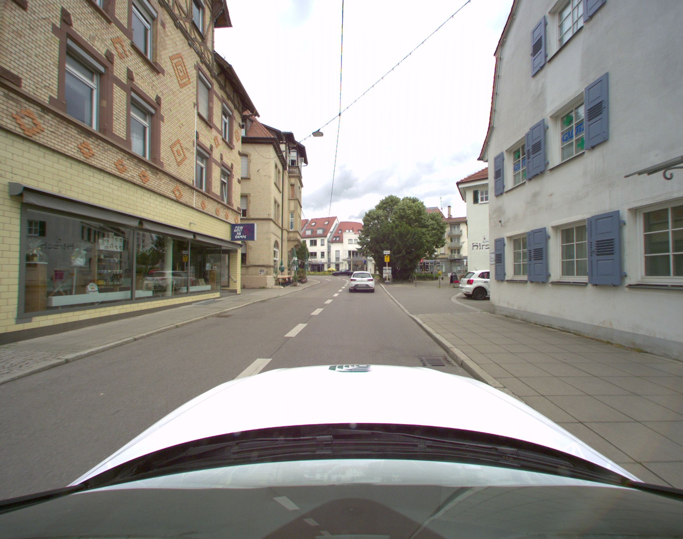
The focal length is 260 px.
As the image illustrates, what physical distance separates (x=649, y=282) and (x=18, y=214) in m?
11.7

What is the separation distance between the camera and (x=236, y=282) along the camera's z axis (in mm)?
14469

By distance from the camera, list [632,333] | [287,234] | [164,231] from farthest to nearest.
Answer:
[287,234] > [164,231] > [632,333]

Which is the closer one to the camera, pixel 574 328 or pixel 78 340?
pixel 78 340

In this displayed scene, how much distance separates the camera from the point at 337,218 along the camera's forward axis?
7213 centimetres

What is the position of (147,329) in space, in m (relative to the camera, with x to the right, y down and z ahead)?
(-4.79, 1.47, 6.17)

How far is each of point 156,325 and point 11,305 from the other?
7.87 feet

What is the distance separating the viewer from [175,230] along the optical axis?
921 centimetres

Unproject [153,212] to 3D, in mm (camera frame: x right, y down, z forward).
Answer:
(-6350, -1803, 8422)

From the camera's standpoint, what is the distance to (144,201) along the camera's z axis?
8040 millimetres

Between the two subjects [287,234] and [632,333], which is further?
[287,234]

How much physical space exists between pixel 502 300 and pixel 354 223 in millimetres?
64753

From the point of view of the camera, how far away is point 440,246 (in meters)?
46.0

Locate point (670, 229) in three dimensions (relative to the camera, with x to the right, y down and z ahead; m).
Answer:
(5.22, -0.61, 4.11)

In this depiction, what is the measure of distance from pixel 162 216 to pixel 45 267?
365 cm

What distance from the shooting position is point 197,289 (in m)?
11.1

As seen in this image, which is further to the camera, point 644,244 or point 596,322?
point 596,322

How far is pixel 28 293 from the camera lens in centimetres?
522

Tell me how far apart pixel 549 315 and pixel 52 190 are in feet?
38.5

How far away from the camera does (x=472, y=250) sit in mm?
19543

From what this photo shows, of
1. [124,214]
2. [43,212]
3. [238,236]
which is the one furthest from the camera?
[238,236]

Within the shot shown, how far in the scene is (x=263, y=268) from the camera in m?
20.7

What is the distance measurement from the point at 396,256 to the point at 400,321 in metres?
17.2
